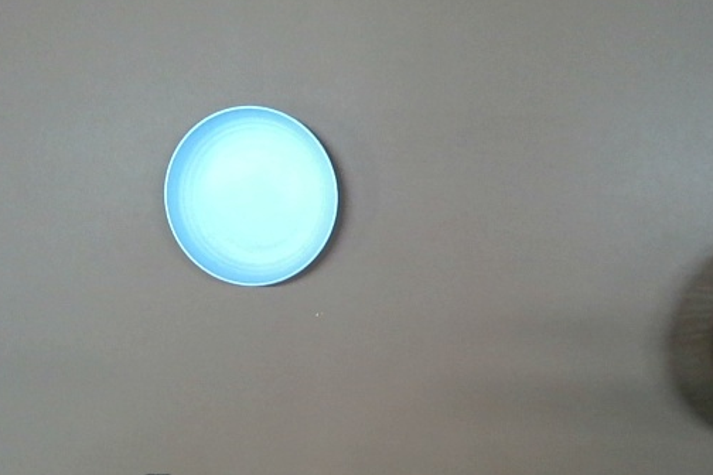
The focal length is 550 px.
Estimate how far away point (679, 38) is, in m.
0.576
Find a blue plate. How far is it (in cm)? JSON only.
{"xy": [249, 185], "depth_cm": 62.8}
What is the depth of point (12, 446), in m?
0.706
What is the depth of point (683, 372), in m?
0.627
